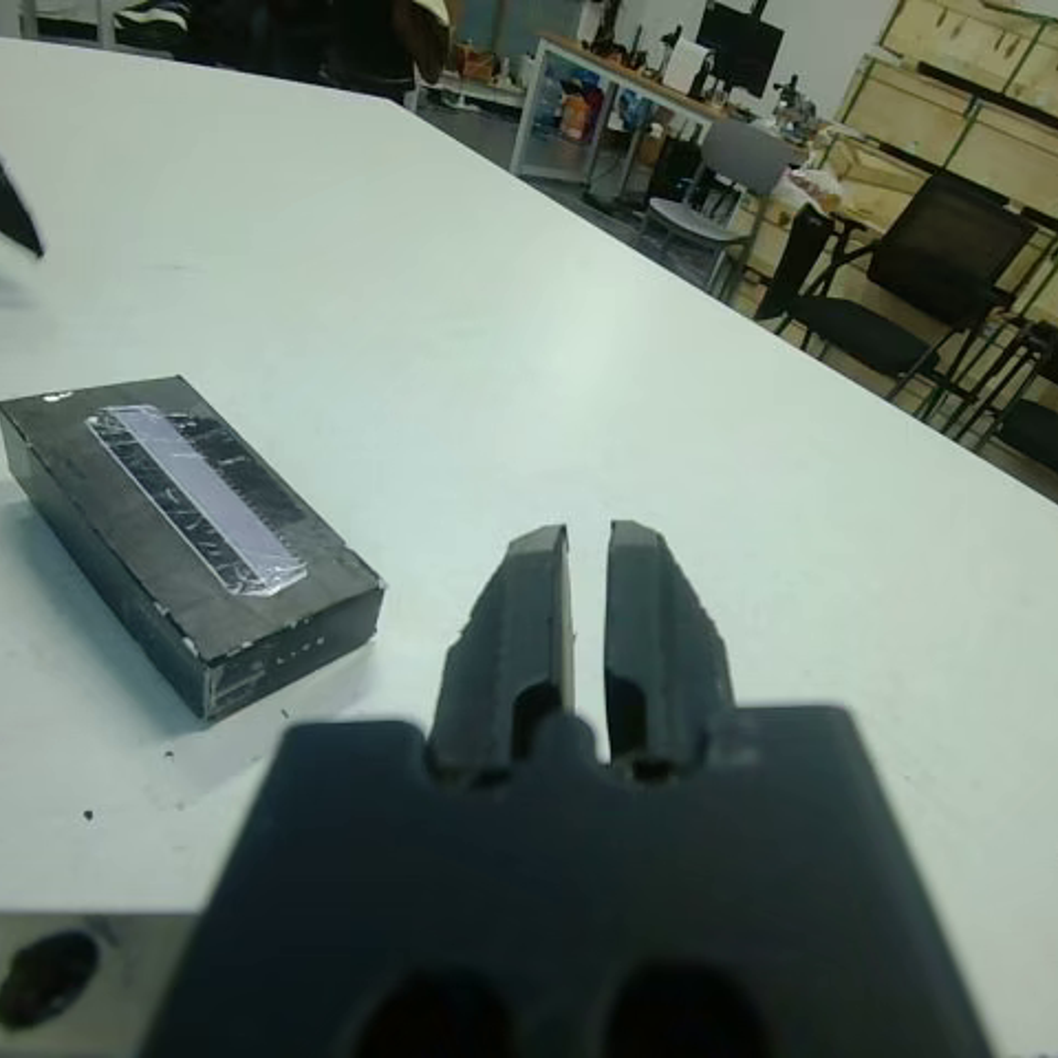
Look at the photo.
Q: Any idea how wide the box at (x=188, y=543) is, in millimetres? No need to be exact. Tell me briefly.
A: About 63 mm.
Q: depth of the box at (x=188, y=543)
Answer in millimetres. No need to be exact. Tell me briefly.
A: It's about 188 mm away.
